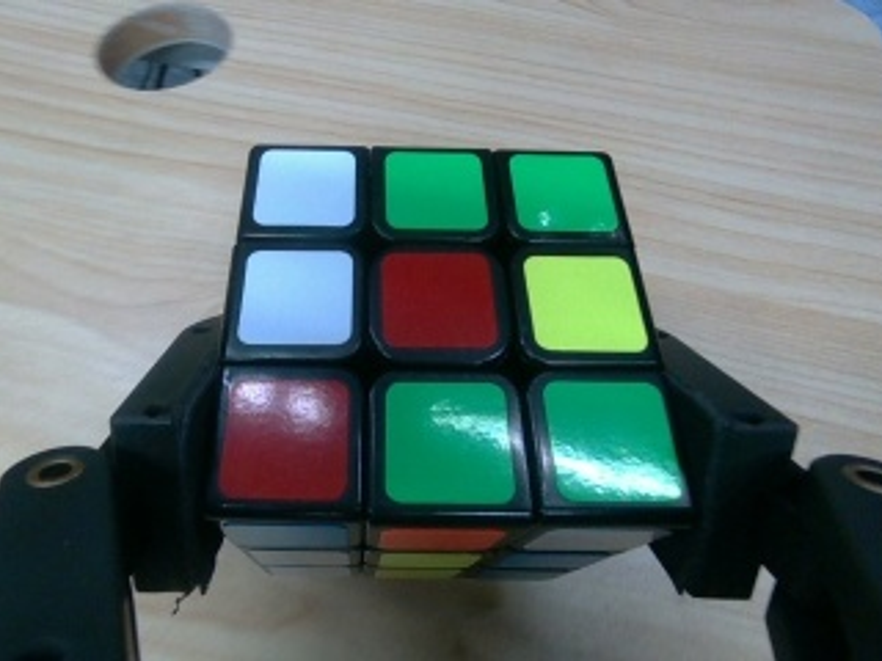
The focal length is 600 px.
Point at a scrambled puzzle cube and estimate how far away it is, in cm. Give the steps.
Pixel: (447, 447)
Opposite edges: (224, 362), (660, 362)
Apparent size = 660 - 224 = 436 px
Real size ~ 5.0 cm
Depth = focal length * real size / apparent size = 600 * 5.0 / 436 = 6.9 cm
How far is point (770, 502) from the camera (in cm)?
6.3
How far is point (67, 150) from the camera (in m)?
0.194
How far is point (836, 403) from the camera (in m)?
0.144
